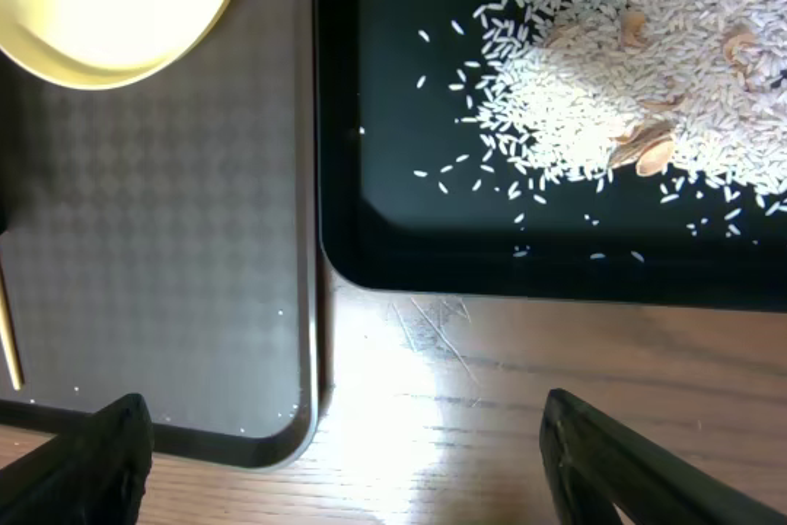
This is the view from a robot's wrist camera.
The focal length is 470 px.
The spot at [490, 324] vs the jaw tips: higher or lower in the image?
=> higher
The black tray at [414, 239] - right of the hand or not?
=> yes
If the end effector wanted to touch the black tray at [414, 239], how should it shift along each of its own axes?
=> right by 1.5 inches, down by 0.8 inches, forward by 6.0 inches
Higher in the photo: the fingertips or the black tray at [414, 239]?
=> the black tray at [414, 239]
